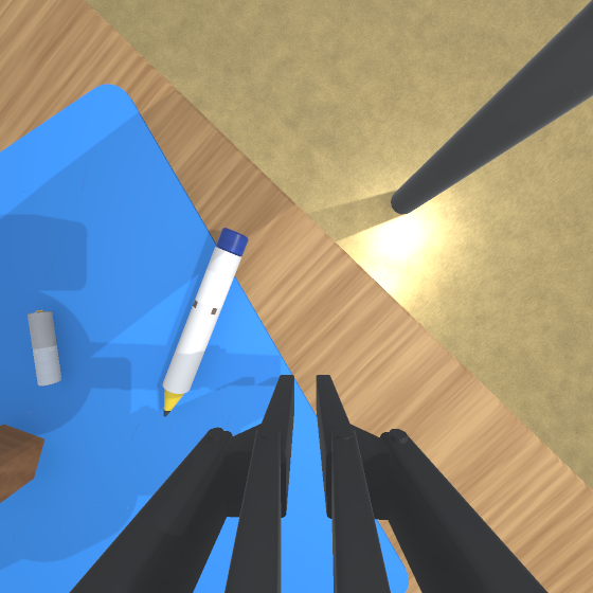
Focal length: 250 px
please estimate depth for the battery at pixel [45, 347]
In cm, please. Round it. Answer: 15 cm
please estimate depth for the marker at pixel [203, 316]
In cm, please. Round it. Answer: 14 cm
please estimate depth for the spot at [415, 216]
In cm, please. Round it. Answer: 88 cm
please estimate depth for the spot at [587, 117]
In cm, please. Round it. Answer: 84 cm
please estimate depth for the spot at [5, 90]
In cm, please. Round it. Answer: 15 cm
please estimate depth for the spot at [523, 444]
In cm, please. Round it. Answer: 15 cm
